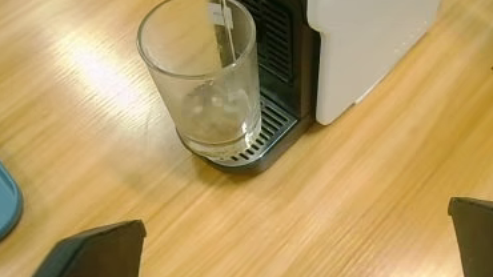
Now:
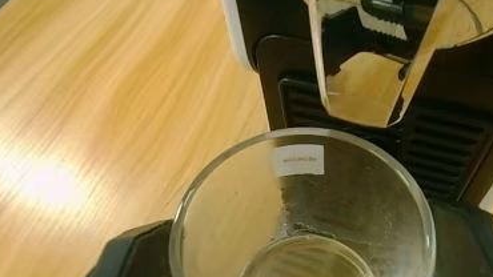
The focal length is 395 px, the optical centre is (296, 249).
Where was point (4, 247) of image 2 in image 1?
[59, 54]
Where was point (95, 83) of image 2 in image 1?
out of view
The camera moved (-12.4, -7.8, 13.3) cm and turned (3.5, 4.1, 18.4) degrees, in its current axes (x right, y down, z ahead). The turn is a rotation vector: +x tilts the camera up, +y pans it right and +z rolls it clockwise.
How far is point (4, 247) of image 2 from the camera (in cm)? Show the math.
In image 1: (59, 54)
Lens distortion: small
Corrected for the turn = (59, 54) rotated by (-3.5, -4.1, -18.4) degrees = (-23, 164)
Disparity in y = 164 - 247 = -83 px
Pixels from centre = 164 - 249 = -85 px
Depth = (focal length · move down - pixels from centre · move ahead) / disparity = (395 · (-7.8) - (-85) · 13.3) / (-83) = (-3081 - (-1130.5)) / (-83) = -1950.5 / (-83) = 23.5 cm
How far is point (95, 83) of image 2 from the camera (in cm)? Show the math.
In image 1: out of view, so can't triangulate
Estimated depth ≈ 29.4 cm
